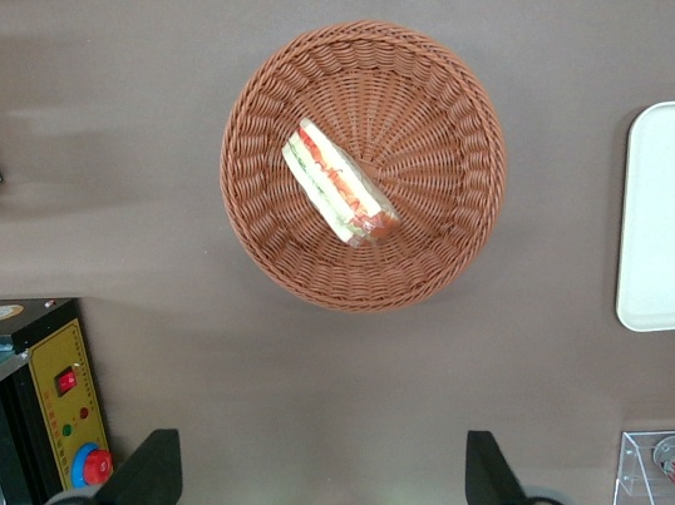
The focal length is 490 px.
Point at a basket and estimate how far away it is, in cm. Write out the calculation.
Pixel: (394, 99)
Endpoints: (262, 66), (464, 268)
Span in pixels = √((464 - 262)² + (268 - 66)²) = 286 px
Actual span ≈ 28.9 cm
Distance from the camera = focal length × actual span / span in pixels = 490 × 28.9 / 286 = 49.5 cm
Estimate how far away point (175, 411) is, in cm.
65.6
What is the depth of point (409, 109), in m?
0.515
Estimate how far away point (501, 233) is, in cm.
56.9
